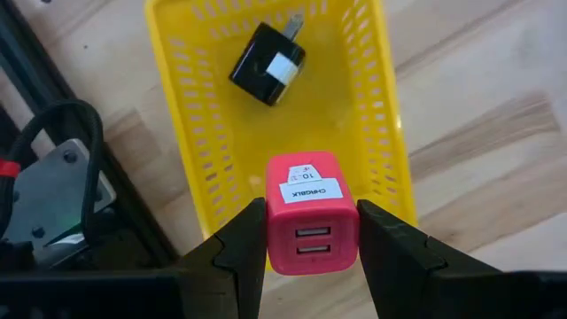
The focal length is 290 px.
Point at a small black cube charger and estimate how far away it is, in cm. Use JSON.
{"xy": [267, 64], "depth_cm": 21.1}
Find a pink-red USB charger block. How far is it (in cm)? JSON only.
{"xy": [310, 213], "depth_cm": 9.2}
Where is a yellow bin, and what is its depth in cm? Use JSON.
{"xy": [199, 133], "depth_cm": 19.2}
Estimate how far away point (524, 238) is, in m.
0.240
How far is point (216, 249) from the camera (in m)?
0.066
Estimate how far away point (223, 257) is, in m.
0.063
